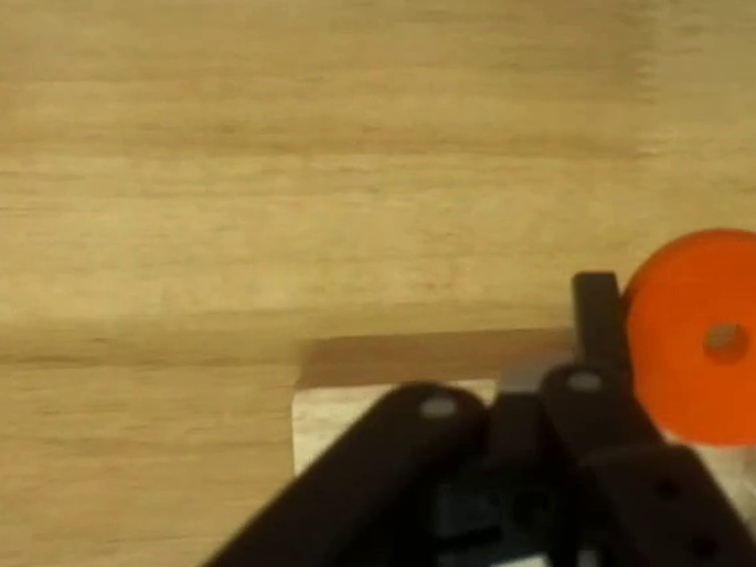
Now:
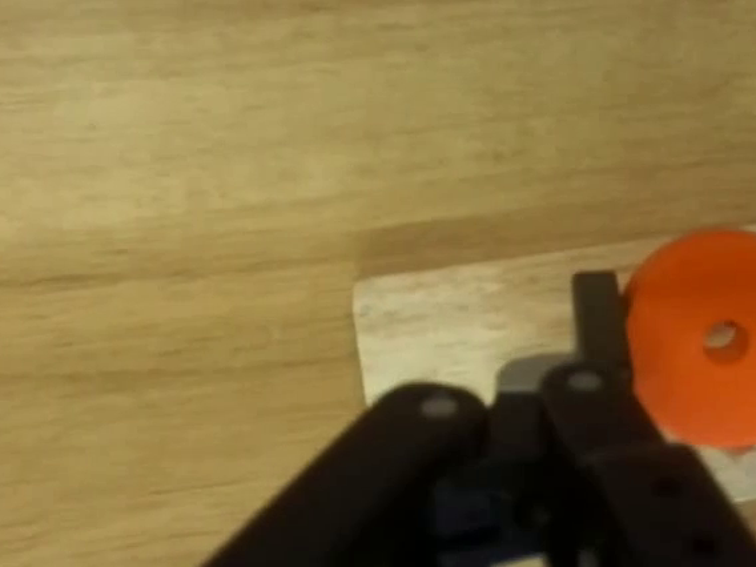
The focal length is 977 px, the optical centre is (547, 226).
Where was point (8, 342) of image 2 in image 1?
[1, 408]
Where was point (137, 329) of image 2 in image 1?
[111, 405]
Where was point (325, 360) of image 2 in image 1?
[267, 443]
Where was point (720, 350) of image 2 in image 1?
moved
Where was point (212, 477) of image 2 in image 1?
[163, 531]
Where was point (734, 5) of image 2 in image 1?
[644, 176]
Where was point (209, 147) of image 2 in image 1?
[184, 259]
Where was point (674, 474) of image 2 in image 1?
on the gripper
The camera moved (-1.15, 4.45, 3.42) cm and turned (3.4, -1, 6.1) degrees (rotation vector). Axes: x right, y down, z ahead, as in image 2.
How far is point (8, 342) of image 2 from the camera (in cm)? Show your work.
Same point in image 1: (1, 408)
Lens distortion: small
Without the rotation = (1, 408) rotated by (-3.4, 1, -6.1) degrees = (41, 523)
Disparity in y = 523 − 342 = 181 px
Pixels from centre = 523 − 226 = 297 px
Depth = (focal length × move down − pixels from centre × move ahead) ÷ disparity = (977 × 4.45 − 297 × 3.42) ÷ 181 = (4347.65 − 1015.74) ÷ 181 = 3331.91 ÷ 181 = 18.4 cm
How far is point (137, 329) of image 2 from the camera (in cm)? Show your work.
Same point in image 1: (111, 405)
Lens distortion: small
Without the rotation = (111, 405) rotated by (-3.4, 1, -6.1) degrees = (150, 509)
Disparity in y = 509 − 329 = 180 px
Pixels from centre = 509 − 226 = 283 px
Depth = (focal length × move down − pixels from centre × move ahead) ÷ disparity = (977 × 4.45 − 283 × 3.42) ÷ 180 = (4347.65 − 967.86) ÷ 180 = 3379.79 ÷ 180 = 18.8 cm
